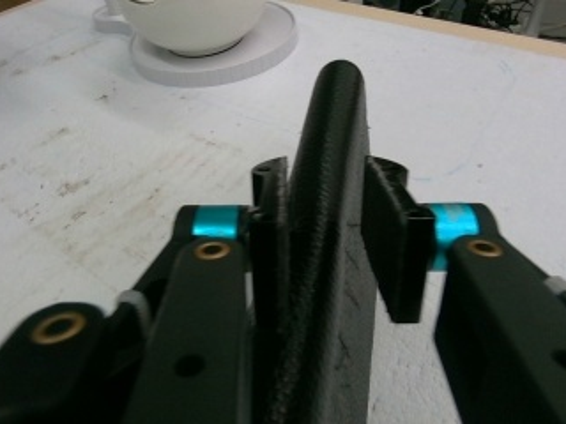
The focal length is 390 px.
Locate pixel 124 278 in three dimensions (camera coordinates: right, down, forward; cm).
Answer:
(-8.6, 3.6, 21.2)

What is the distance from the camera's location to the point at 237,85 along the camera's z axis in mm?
336

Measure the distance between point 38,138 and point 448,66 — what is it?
13.55 inches

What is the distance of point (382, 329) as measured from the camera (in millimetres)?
177

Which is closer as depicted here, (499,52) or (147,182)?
(147,182)

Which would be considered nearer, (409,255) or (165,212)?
(409,255)

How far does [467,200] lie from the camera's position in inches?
8.80

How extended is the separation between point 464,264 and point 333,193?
5.2 centimetres

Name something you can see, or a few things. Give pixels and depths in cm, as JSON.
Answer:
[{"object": "slab", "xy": [328, 124], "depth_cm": 14.9}]

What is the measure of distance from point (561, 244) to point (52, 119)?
14.98 inches

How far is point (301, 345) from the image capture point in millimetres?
84

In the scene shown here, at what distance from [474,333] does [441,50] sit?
342mm

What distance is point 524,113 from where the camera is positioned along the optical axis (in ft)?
0.889

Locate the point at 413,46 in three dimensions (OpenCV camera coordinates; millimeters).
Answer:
(121, -153, 351)

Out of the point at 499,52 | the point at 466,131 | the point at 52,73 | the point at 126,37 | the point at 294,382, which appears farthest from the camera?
the point at 126,37

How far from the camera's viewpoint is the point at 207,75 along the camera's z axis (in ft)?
1.097

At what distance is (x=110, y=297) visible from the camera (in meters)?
0.205

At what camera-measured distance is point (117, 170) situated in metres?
0.275
